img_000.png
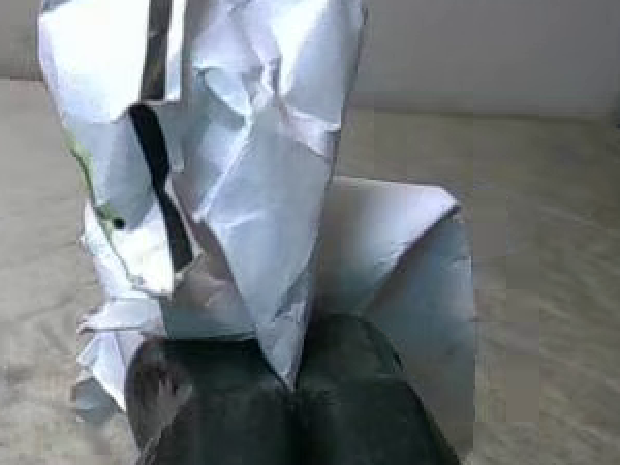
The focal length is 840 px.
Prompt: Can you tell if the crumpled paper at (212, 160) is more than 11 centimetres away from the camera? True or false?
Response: false

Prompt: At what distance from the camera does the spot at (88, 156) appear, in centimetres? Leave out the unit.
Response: 8.7

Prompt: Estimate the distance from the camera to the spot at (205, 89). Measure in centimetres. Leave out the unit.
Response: 8.4

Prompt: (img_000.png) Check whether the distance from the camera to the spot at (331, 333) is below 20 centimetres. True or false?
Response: true

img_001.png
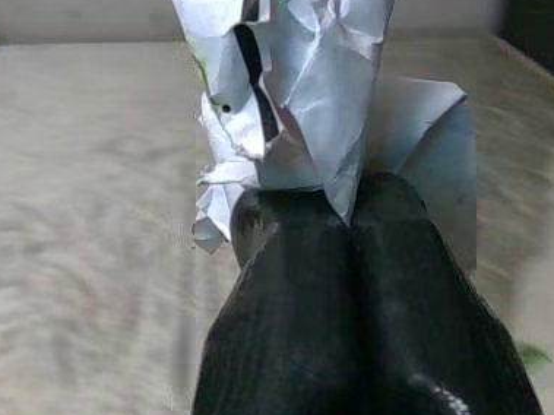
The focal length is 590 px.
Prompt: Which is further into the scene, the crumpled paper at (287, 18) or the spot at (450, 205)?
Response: spot at (450, 205)

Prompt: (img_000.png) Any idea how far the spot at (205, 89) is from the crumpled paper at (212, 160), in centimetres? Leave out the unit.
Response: 0.7

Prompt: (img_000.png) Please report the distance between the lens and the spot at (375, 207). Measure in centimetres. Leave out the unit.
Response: 10.5

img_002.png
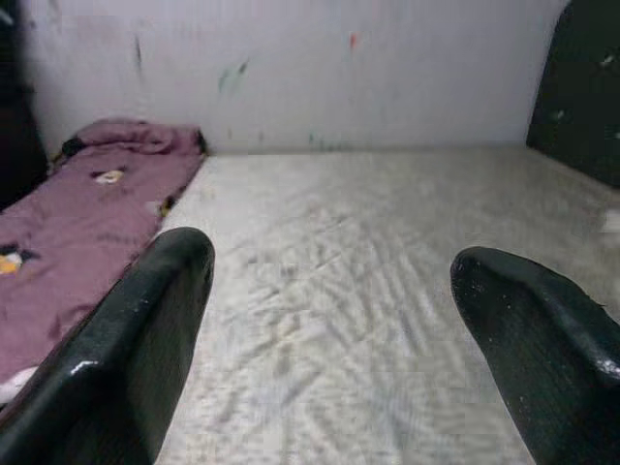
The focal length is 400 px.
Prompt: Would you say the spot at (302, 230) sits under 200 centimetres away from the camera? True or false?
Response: true

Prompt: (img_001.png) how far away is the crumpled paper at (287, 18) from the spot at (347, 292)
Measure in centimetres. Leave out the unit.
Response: 3.9

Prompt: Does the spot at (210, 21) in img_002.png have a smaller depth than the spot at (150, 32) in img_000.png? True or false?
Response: false

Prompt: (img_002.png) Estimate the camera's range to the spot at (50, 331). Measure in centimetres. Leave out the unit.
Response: 61.2

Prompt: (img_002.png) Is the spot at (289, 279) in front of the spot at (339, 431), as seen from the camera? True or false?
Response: false

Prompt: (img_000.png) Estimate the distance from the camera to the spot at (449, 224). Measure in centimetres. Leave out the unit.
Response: 10.7

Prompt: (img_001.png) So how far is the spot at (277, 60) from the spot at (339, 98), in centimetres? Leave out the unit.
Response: 1.0

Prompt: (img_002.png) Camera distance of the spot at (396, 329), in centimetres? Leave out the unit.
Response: 65.0

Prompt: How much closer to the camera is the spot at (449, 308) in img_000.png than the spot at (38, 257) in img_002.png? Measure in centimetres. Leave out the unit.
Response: 69.9

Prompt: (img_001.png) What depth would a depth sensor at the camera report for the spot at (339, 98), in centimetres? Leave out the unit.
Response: 7.9

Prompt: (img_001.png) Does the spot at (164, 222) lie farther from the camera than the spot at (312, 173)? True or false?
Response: true

